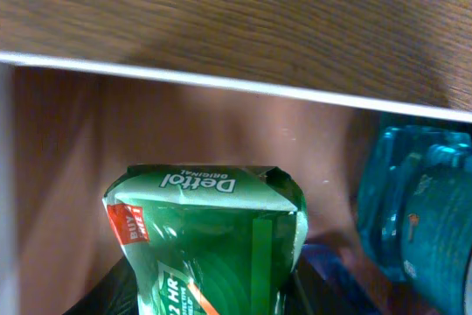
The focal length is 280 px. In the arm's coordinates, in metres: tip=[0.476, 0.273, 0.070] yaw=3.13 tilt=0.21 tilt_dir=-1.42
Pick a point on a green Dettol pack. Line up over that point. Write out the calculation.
Green Dettol pack: pixel (209, 221)
Where the gripper would land: (199, 187)
Gap right in the image ~ 0.005 m
Gap up in the image ~ 0.027 m, after correcting for the viewing angle (in raw pixels, the point is below the landing spot)
Image right, in the arm's axes = (cos(yaw), sin(yaw)) = (cos(3.13), sin(3.13)) = (-1.000, 0.012)
Image up, in the arm's axes = (-sin(yaw), cos(yaw)) = (-0.012, -1.000)
Move = gap right * image right + gap up * image up = 0.005 * (-1.000, 0.012) + 0.027 * (-0.012, -1.000) = (-0.005, -0.027) m
Goal = tip + move = (0.476, 0.273) + (-0.005, -0.027) = (0.471, 0.246) m
Length of the move = sqrt((-0.005)**2 + (-0.027)**2) = 0.027 m
Already lined up (within 0.02 m)? 0.027 >= 0.02, so no
